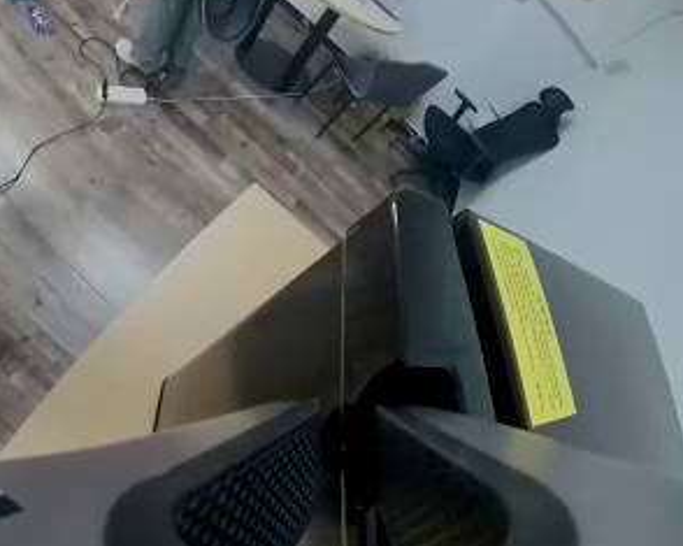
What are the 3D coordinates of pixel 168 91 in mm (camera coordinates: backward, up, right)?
(-1532, 893, -883)

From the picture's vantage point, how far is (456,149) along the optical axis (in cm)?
219.2

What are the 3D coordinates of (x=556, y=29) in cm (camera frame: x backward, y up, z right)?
(-180.3, 161.5, 145.8)

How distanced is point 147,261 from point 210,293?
2.736 ft

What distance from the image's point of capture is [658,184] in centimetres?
105.2

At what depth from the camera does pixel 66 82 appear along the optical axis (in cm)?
121.1

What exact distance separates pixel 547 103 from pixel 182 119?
221.5 centimetres

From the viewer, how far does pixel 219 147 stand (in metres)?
1.61

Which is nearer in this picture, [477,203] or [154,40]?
[154,40]

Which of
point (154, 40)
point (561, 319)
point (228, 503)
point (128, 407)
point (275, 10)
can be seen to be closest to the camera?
point (228, 503)

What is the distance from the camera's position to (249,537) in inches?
3.04

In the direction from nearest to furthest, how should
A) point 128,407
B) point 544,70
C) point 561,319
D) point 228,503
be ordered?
point 228,503, point 561,319, point 128,407, point 544,70

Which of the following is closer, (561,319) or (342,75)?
(561,319)

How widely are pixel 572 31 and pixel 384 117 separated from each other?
150.1 centimetres

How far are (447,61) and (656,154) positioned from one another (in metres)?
1.67

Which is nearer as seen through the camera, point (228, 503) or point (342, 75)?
point (228, 503)

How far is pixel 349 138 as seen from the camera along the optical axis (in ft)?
7.44

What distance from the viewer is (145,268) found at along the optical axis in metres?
1.21

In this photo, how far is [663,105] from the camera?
118.8 cm

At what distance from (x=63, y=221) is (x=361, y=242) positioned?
139.3cm

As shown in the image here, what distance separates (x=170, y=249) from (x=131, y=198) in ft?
0.87

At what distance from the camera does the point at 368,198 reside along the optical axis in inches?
83.58

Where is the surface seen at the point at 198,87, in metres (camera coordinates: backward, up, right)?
(-1.657, 0.980, -0.777)
